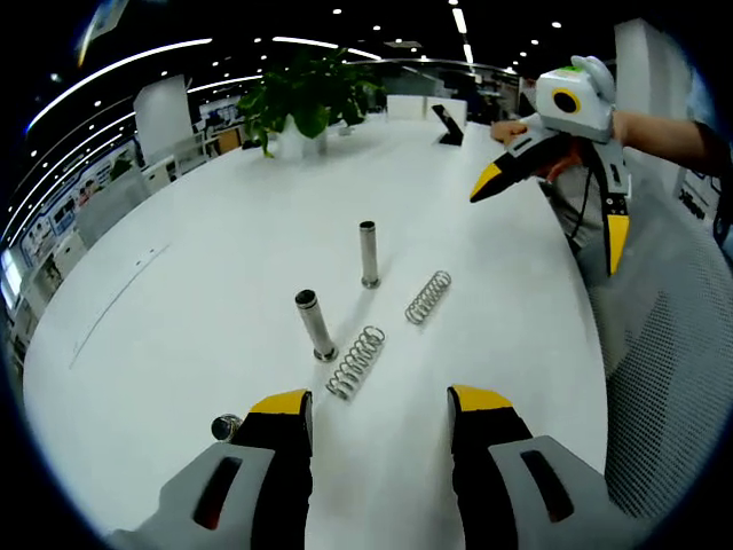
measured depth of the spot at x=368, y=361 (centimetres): 16
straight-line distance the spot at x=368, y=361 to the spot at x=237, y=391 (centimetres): 10
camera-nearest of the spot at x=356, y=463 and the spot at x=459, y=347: spot at x=356, y=463
